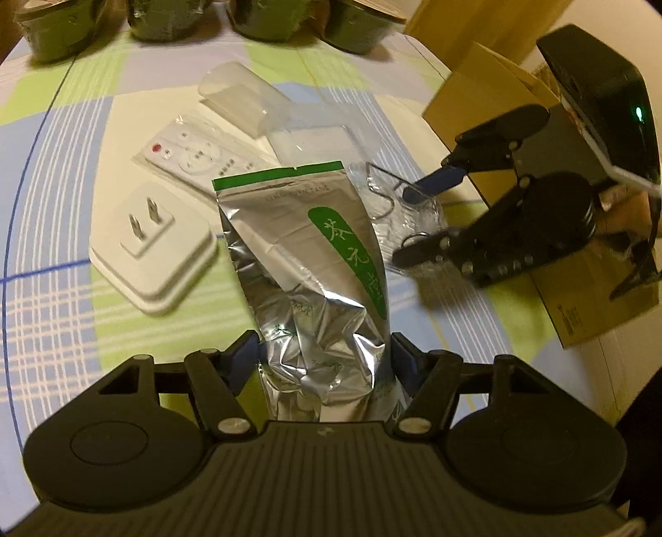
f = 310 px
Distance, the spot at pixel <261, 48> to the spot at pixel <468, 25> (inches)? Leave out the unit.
23.3
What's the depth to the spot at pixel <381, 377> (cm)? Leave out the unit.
12.4
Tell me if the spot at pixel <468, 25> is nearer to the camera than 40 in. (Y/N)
Y
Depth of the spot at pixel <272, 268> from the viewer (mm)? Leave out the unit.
132
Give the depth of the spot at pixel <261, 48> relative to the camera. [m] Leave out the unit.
0.300
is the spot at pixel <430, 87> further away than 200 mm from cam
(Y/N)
Y
